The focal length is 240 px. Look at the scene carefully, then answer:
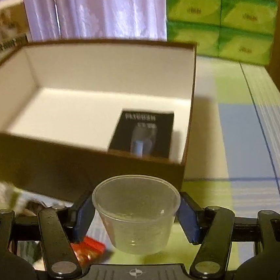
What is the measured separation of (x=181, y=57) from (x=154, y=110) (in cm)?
10.6

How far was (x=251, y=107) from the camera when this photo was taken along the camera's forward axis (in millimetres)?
437

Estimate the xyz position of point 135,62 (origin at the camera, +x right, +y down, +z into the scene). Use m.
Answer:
(-0.007, -0.137, 0.422)

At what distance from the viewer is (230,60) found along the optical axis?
570mm

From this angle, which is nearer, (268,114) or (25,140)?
(25,140)

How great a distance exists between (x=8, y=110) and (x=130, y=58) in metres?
0.256

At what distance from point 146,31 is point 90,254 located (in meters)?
1.405

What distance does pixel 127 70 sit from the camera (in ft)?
1.437

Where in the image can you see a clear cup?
(136, 215)

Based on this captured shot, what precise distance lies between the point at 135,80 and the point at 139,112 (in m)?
0.110

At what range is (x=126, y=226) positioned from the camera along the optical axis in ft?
0.382

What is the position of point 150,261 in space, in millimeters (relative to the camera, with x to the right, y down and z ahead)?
(12, 133, 247)

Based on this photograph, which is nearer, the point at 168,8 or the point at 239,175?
the point at 239,175

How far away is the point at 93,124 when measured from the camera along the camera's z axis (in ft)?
1.388

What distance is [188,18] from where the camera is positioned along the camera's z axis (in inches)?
20.89

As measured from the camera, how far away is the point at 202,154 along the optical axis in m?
0.365

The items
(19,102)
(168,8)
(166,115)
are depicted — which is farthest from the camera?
(168,8)

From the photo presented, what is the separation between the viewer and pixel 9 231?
0.233 feet

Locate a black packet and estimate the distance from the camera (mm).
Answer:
(143,135), 335 mm

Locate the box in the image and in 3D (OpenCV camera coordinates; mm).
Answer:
(58, 164), at (-89, 27, 255)
